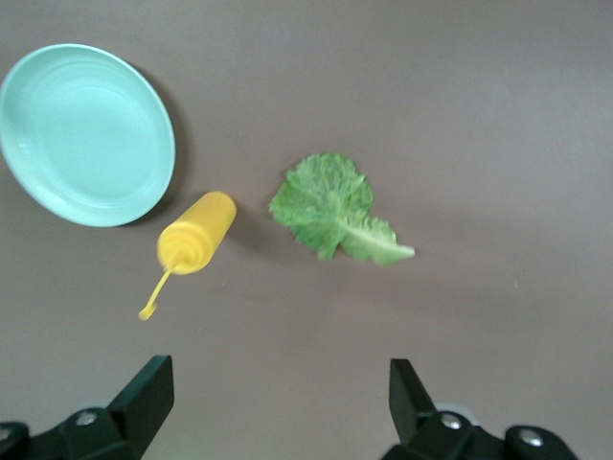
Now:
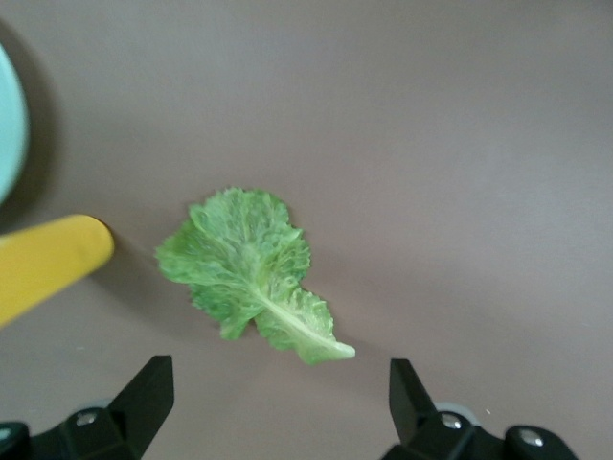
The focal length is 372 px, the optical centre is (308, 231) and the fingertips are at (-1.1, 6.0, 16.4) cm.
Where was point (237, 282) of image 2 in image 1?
[326, 219]
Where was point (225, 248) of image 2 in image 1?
[314, 197]
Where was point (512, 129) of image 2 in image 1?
[508, 75]
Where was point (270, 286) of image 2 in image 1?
[348, 218]
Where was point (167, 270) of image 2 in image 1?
[278, 218]
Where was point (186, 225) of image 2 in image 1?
[284, 186]
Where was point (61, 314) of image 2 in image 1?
[208, 263]
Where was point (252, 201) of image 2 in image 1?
[327, 162]
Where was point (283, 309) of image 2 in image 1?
[360, 231]
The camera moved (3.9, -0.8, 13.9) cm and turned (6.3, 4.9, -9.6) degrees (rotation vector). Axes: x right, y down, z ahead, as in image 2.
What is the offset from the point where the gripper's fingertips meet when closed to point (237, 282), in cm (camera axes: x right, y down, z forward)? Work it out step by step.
Same point in image 1: (326, 219)
Lens distortion: small
Corrected for the turn = (326, 219) rotated by (-6.3, -4.9, 9.6) degrees = (293, 260)
Disparity in x = 293 - 237 = 56 px
Pixels from centre = 293 - 308 = -15 px
Depth = (focal length * move right - pixels from centre * move ahead) / disparity = (372 * 3.9 - (-15) * 13.9) / 56 = (1450.8 - (-208.5)) / 56 = 1659.3 / 56 = 29.6 cm
Right of the camera = (x - centre x) * depth / focal length = (237 - 308) * 29.6 / 372 = -5.6 cm
Down from the camera = (y - centre y) * depth / focal length = (282 - 231) * 29.6 / 372 = 4.1 cm
From the fingertips = (right, down, depth) - fingertips = (-5.6, 4.1, 29.6) - (-1.1, 6.0, 16.4) = (-4.5, -1.9, 13.2) cm
Between the fingers? no
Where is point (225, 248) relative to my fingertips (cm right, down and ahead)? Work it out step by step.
Same point in image 1: (314, 197)
Lens distortion: small
Corrected for the turn = (314, 197) rotated by (-6.3, -4.9, 9.6) degrees = (284, 237)
Disparity in x = 284 - 225 = 59 px
Pixels from centre = 284 - 308 = -24 px
Depth = (focal length * move right - pixels from centre * move ahead) / disparity = (372 * 3.9 - (-24) * 13.9) / 59 = (1450.8 - (-333.6)) / 59 = 1784.4 / 59 = 30.2 cm
Right of the camera = (x - centre x) * depth / focal length = (225 - 308) * 30.2 / 372 = -6.7 cm
Down from the camera = (y - centre y) * depth / focal length = (248 - 231) * 30.2 / 372 = 1.4 cm
From the fingertips = (right, down, depth) - fingertips = (-6.7, 1.4, 30.2) - (-1.1, 6.0, 16.4) = (-5.6, -4.6, 13.8) cm
Between the fingers? no
